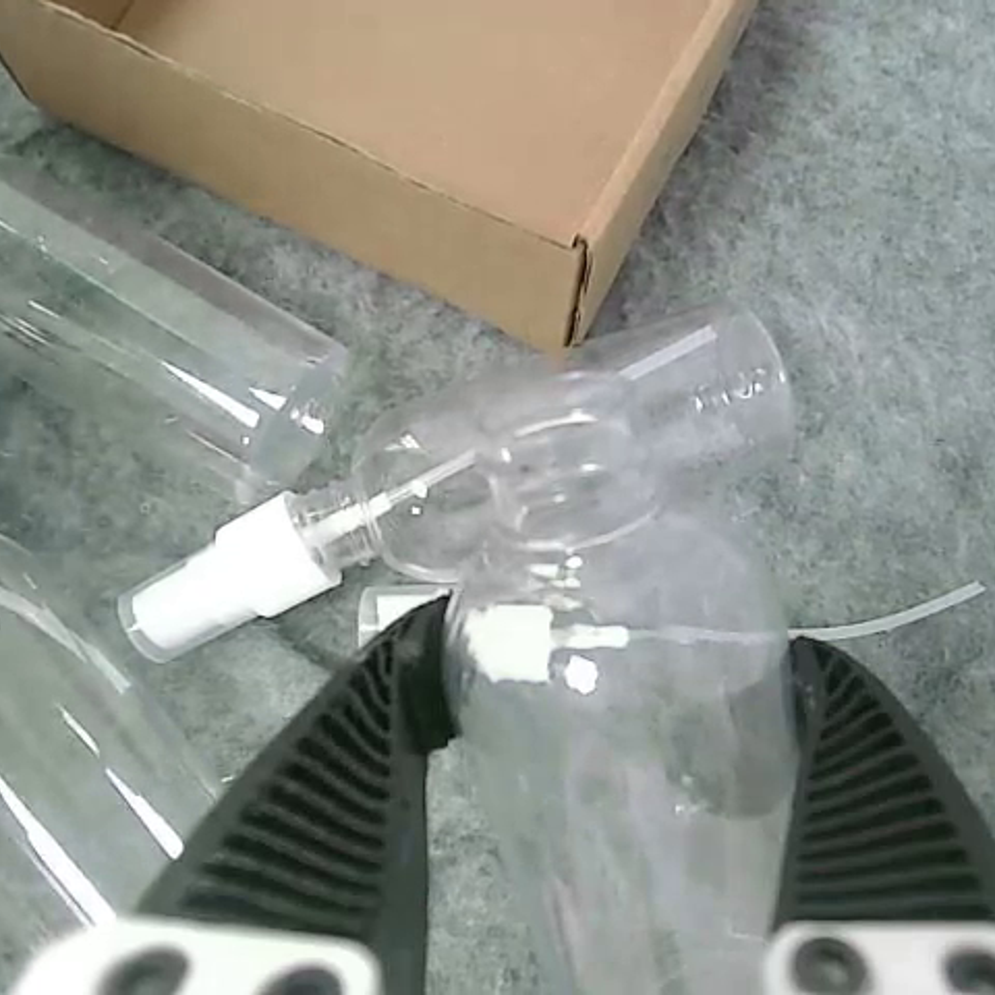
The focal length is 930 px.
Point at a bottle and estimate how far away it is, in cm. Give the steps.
Pixel: (616, 643)
Endpoints: (453, 702), (784, 673)
Span in pixels = √((784 − 453)² + (702 − 673)²) = 332 px
Physical span ≈ 4.5 cm
Depth = focal length × physical span / span in pixels = 930 × 4.5 / 332 = 12.6 cm
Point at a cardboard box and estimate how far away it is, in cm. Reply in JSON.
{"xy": [481, 150], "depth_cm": 25.5}
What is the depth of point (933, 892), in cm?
8.5
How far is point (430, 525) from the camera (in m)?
0.186
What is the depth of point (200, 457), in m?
0.221
